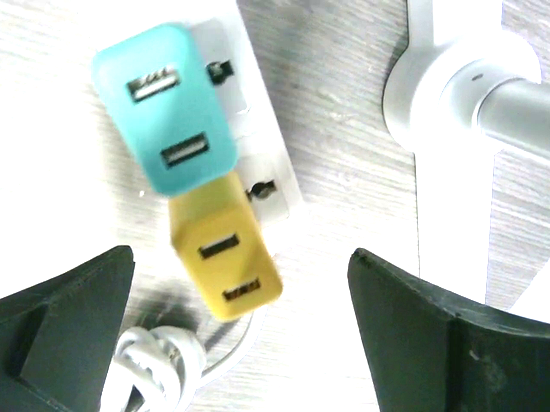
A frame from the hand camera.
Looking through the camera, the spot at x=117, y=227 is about 0.18 meters away.
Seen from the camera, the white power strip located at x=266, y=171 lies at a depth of 0.15 meters.
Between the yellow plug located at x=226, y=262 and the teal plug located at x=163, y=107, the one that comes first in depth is the teal plug.
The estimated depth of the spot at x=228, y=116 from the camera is 0.14 meters.
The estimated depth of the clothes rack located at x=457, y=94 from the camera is 0.15 meters.
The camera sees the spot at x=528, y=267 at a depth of 0.25 meters.
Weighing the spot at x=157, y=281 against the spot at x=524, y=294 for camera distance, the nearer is the spot at x=157, y=281.
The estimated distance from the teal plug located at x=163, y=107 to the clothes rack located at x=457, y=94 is 0.12 meters.
